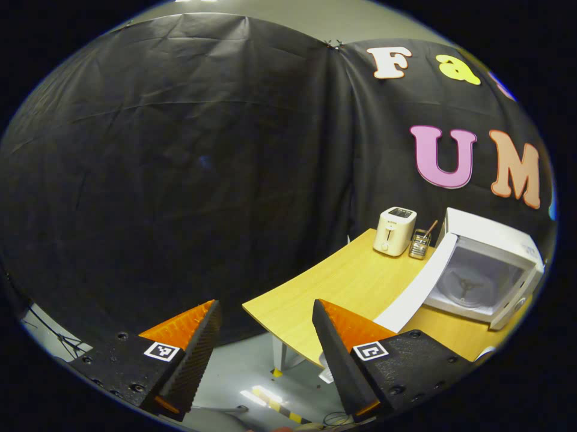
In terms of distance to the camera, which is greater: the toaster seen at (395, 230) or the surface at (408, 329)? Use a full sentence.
Ranking the toaster seen at (395, 230) and the surface at (408, 329) by depth, the farther comes out as the toaster seen at (395, 230).
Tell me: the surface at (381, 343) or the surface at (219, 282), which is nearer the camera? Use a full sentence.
For the surface at (381, 343) versus the surface at (219, 282), closer to the camera is the surface at (381, 343).
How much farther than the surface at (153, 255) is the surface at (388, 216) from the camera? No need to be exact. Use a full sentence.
Relative to the surface at (153, 255), the surface at (388, 216) is further back by 19 centimetres.
